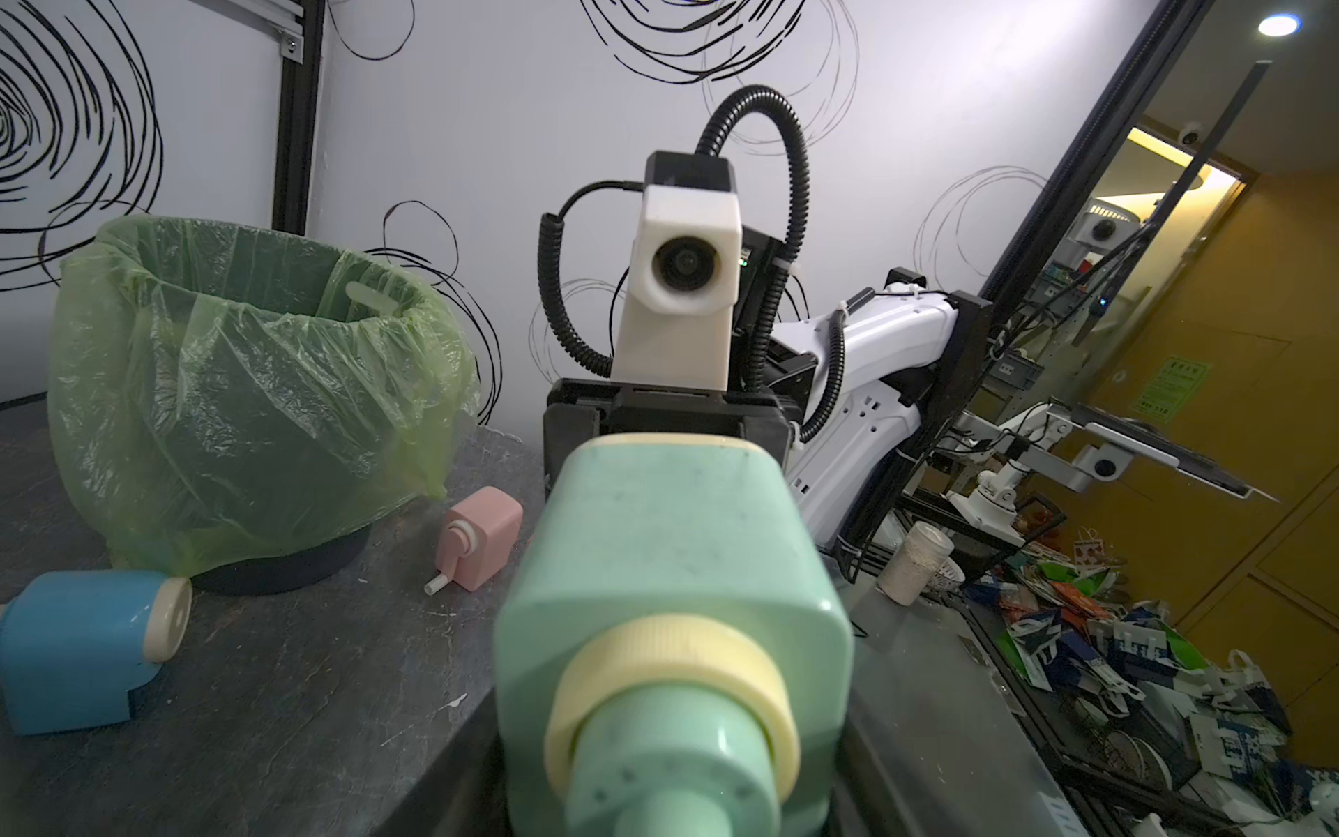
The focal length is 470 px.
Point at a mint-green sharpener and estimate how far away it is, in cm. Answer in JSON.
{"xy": [671, 542], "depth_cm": 8.0}
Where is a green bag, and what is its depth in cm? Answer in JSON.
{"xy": [258, 413], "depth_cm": 28.6}
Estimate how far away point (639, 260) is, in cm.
15.1
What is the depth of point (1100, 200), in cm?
62.1
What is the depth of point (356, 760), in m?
0.328
